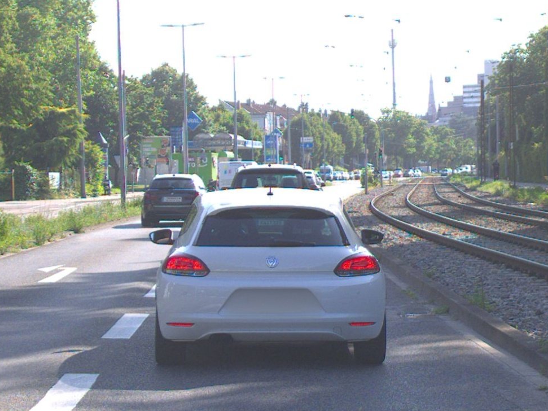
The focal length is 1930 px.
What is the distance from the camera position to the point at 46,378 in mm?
14409

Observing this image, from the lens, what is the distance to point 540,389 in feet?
44.7

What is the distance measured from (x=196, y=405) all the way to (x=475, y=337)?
576 centimetres

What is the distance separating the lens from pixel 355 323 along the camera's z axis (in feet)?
45.6

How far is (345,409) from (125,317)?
311 inches

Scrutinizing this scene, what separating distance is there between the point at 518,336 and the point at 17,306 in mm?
7812

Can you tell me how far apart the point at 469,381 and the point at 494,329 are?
12.8 feet

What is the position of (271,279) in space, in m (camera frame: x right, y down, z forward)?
(-0.02, 0.53, 13.91)

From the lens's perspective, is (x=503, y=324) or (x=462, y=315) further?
(x=462, y=315)

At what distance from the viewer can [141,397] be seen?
43.9 feet

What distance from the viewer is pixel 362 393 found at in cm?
1361

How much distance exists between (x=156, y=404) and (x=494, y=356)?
410 cm

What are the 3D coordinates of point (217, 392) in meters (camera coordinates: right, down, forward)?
(-0.40, 1.33, 13.90)

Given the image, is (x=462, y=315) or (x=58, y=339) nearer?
(x=58, y=339)

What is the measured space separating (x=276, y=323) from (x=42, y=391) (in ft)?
5.64

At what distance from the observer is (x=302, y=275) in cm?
1393

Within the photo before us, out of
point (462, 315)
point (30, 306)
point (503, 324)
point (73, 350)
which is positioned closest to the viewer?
point (73, 350)

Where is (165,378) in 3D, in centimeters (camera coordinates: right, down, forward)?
(-81, 127, 1439)

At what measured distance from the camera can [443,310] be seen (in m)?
21.7

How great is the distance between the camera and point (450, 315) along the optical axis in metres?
20.5

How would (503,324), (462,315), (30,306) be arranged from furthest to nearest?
(30,306) > (462,315) > (503,324)

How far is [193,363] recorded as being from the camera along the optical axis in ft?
46.7

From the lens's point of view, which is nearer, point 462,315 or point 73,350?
point 73,350
